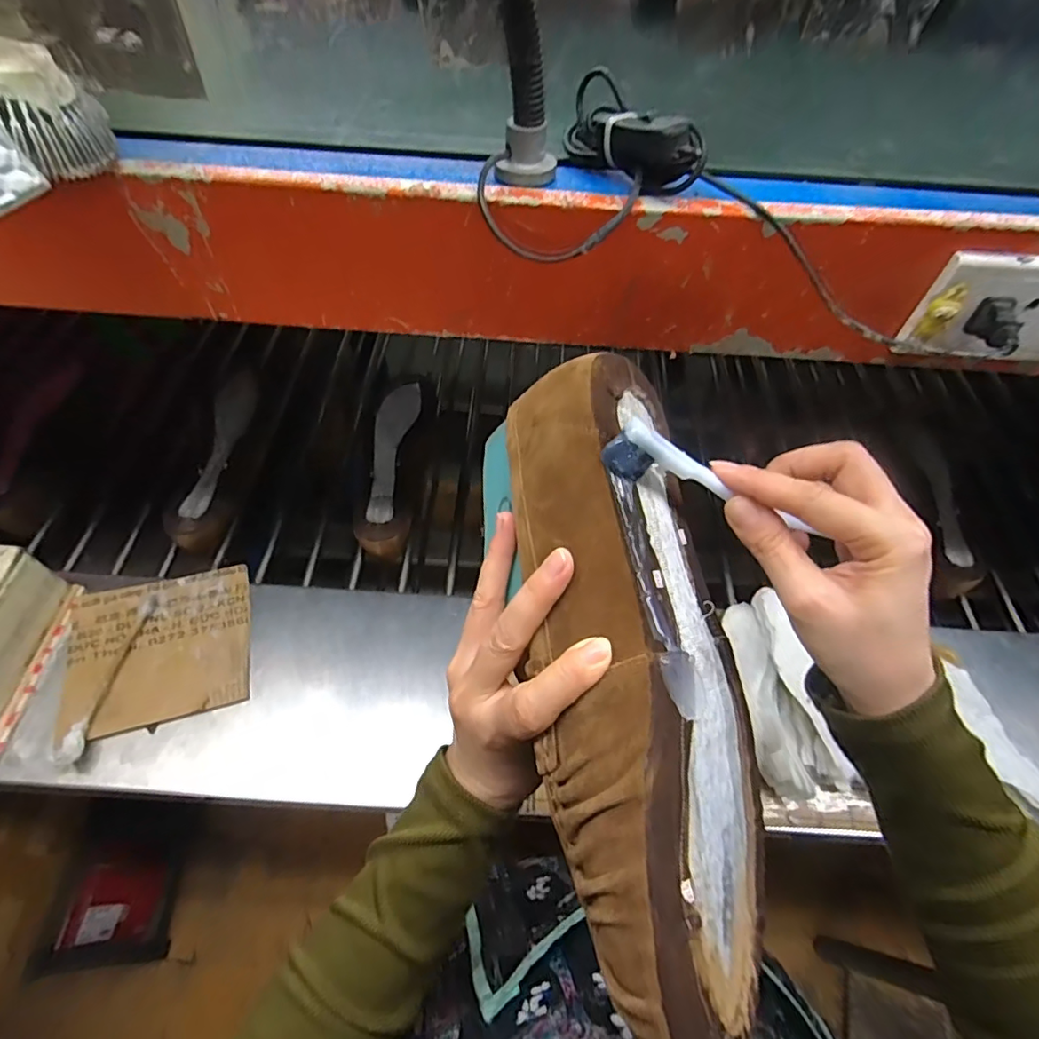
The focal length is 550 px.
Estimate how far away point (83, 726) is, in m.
0.58
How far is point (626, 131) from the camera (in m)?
0.30
